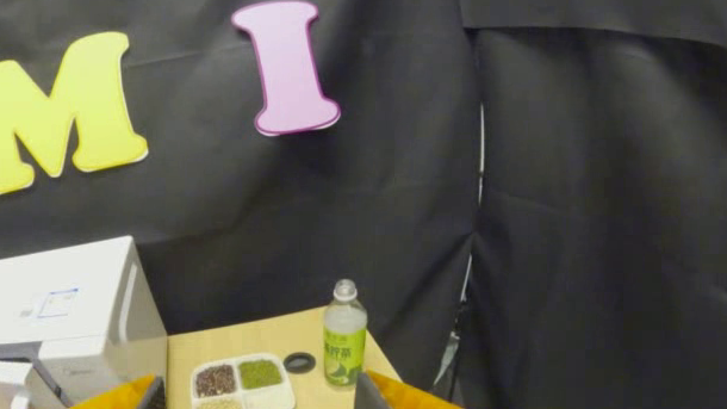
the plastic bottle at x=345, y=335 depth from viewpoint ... 48 cm
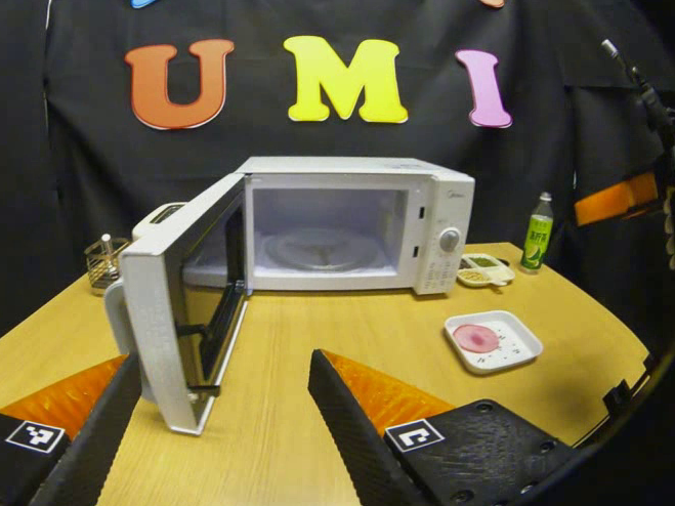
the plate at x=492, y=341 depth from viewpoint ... 47 cm
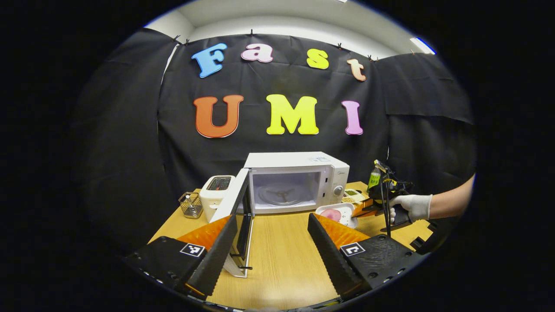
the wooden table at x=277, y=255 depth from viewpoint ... 31 cm
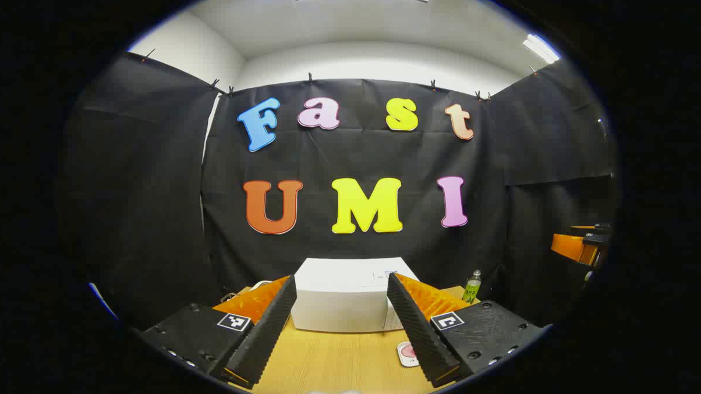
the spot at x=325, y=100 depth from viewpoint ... 90 cm
